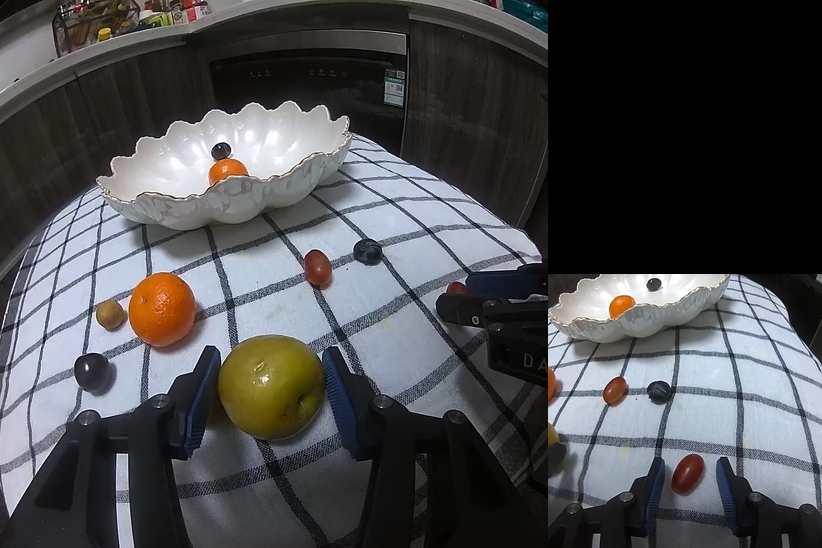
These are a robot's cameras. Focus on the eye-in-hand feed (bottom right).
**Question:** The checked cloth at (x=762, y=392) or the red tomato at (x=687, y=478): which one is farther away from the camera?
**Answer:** checked cloth

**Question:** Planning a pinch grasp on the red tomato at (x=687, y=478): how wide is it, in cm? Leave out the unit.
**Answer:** 2.0

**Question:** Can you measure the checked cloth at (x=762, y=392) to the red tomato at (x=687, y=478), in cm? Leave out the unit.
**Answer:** 10.3

